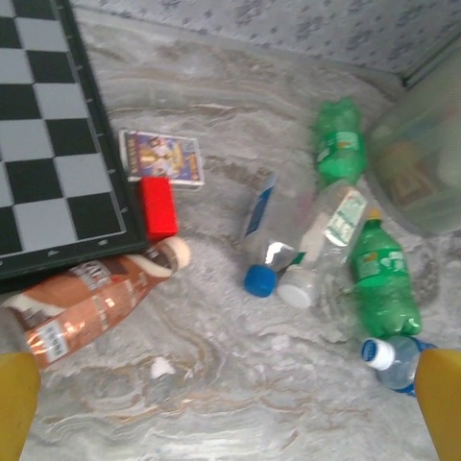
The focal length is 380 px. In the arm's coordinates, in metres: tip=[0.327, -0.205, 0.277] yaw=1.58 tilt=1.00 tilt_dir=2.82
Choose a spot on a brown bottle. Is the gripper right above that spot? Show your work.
Brown bottle: at (68, 309)
Where the gripper would land: (83, 407)
Error right in the image: about -0.028 m
Error up in the image: about 0.061 m
Image right, in the arm's axes = (cos(yaw), sin(yaw)) = (cos(1.58), sin(1.58)) = (-0.009, 1.000)
Image up, in the arm's axes = (-sin(yaw), cos(yaw)) = (-1.000, -0.009)
Move = error right * image right + error up * image up = -0.028 * (-0.009, 1.000) + 0.061 * (-1.000, -0.009) = (-0.061, -0.029) m
Target = tip + move = (0.327, -0.205) + (-0.061, -0.029) = (0.266, -0.234) m
Length of the move = sqrt((-0.061)^2 + (-0.029)^2) = 0.068 m
Lined up (within 0.02 m)? 0.068 >= 0.02, so no
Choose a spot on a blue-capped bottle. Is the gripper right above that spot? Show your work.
Blue-capped bottle: at (395, 357)
Where the gripper would land: (83, 407)
Error right in the image: about 0.310 m
Error up in the image: about 0.052 m
Image right, in the arm's axes = (cos(yaw), sin(yaw)) = (cos(1.58), sin(1.58)) = (-0.009, 1.000)
Image up, in the arm's axes = (-sin(yaw), cos(yaw)) = (-1.000, -0.009)
Move = error right * image right + error up * image up = 0.310 * (-0.009, 1.000) + 0.052 * (-1.000, -0.009) = (-0.055, 0.310) m
Target = tip + move = (0.327, -0.205) + (-0.055, 0.310) = (0.272, 0.105) m
Length of the move = sqrt((-0.055)^2 + 0.310^2) = 0.315 m
Lined up (within 0.02 m)? 0.315 >= 0.02, so no
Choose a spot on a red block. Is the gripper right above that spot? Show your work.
Red block: at (154, 189)
Where the gripper would land: (83, 407)
Error right in the image: about 0.031 m
Error up in the image: about 0.195 m
Image right, in the arm's axes = (cos(yaw), sin(yaw)) = (cos(1.58), sin(1.58)) = (-0.009, 1.000)
Image up, in the arm's axes = (-sin(yaw), cos(yaw)) = (-1.000, -0.009)
Move = error right * image right + error up * image up = 0.031 * (-0.009, 1.000) + 0.195 * (-1.000, -0.009) = (-0.195, 0.029) m
Target = tip + move = (0.327, -0.205) + (-0.195, 0.029) = (0.132, -0.176) m
Length of the move = sqrt((-0.195)^2 + 0.029^2) = 0.197 m
Lined up (within 0.02 m)? 0.197 >= 0.02, so no
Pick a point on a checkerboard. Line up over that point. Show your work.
Checkerboard: at (17, 186)
Where the gripper would land: (83, 407)
Error right in the image: about -0.084 m
Error up in the image: about 0.160 m
Image right, in the arm's axes = (cos(yaw), sin(yaw)) = (cos(1.58), sin(1.58)) = (-0.009, 1.000)
Image up, in the arm's axes = (-sin(yaw), cos(yaw)) = (-1.000, -0.009)
Move = error right * image right + error up * image up = -0.084 * (-0.009, 1.000) + 0.160 * (-1.000, -0.009) = (-0.159, -0.085) m
Target = tip + move = (0.327, -0.205) + (-0.159, -0.085) = (0.168, -0.290) m
Length of the move = sqrt((-0.159)^2 + (-0.085)^2) = 0.180 m
Lined up already (within 0.02 m)? 0.180 >= 0.02, so no
